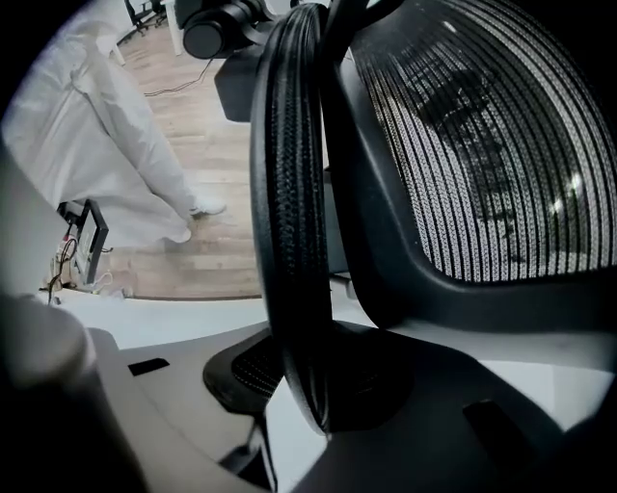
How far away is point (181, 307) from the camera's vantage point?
0.623 meters

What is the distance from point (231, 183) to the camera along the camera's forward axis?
0.847m

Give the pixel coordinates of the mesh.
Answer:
(493, 144)

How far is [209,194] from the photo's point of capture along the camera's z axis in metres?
0.798

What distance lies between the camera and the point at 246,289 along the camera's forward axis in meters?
0.884

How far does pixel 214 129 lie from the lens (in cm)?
77.0

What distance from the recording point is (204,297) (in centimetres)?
78.4

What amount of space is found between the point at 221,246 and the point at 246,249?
0.160 metres

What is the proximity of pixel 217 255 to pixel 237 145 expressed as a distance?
77.1 cm

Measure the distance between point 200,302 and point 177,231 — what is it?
46.5cm

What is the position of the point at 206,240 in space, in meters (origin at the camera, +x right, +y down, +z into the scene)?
(-0.645, -0.039, 0.799)

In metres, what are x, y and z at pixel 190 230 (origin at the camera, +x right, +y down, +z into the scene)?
(-0.749, -0.100, 0.759)

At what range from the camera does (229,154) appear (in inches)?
32.62

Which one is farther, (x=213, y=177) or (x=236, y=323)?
(x=213, y=177)

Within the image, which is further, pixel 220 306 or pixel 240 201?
pixel 240 201

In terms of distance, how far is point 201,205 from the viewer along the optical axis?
0.780 m

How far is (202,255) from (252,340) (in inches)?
37.93
